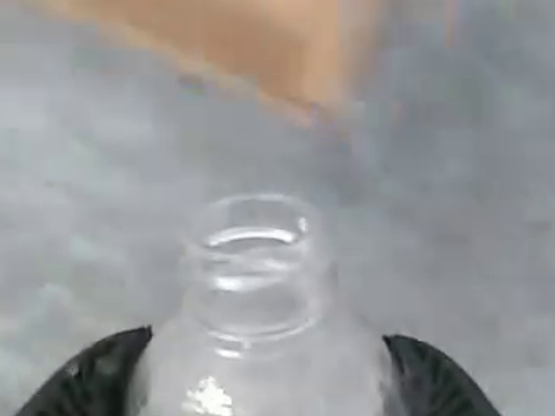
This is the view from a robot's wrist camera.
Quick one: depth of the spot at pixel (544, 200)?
about 25.5 centimetres

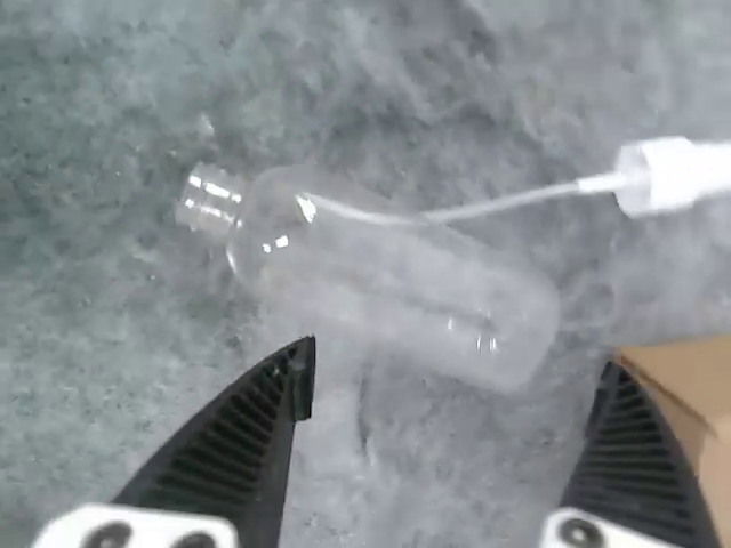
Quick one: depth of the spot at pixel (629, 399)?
about 11.0 centimetres

